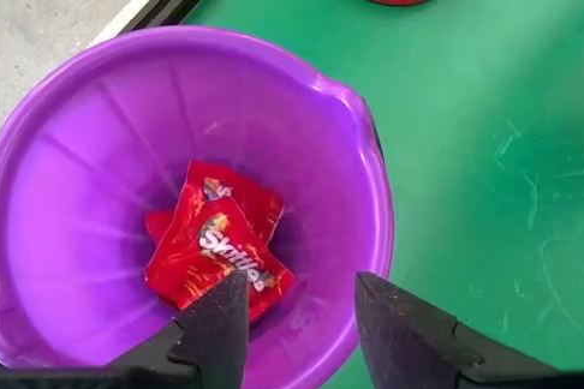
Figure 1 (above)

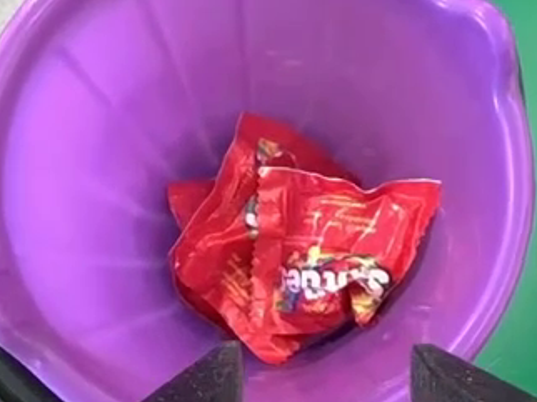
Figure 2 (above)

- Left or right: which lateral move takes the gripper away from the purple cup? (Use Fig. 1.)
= right
